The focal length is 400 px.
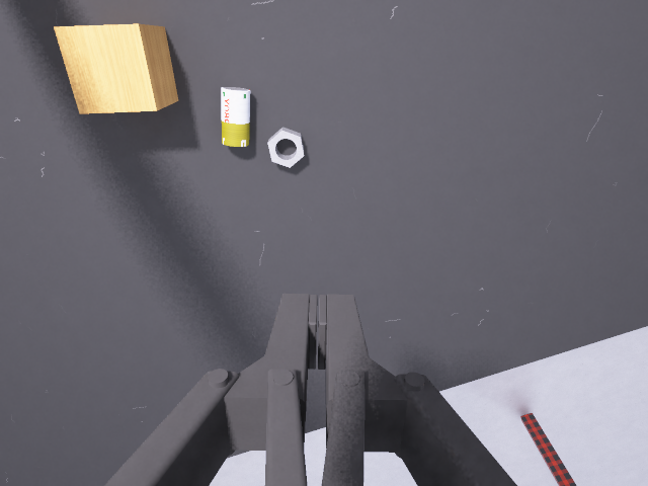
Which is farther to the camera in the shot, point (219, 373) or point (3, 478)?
point (3, 478)

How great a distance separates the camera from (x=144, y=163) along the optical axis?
40.2 cm

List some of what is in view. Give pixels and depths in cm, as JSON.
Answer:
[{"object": "cube", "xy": [117, 67], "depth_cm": 30.6}, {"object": "battery", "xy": [235, 116], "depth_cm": 36.0}, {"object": "nut", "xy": [284, 158], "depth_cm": 39.3}]

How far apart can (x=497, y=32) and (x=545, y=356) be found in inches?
16.45

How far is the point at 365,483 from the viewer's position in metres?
1.945

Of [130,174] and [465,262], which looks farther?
[465,262]

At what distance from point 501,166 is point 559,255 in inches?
5.62

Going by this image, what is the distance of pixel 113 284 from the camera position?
0.464 meters

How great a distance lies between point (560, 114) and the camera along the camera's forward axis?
1.303 ft

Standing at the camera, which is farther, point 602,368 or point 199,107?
point 602,368

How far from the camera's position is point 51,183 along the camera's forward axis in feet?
1.336

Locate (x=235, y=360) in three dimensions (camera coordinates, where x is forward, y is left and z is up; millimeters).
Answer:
(524, 117, -156)

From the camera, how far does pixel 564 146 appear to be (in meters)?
0.412

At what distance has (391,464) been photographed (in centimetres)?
188.7

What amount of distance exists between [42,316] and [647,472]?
2.706 metres

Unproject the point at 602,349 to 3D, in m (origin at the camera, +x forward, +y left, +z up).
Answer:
(1.613, -1.132, -0.434)

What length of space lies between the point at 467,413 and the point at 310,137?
1726 millimetres

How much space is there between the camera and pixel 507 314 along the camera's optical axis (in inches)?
20.00
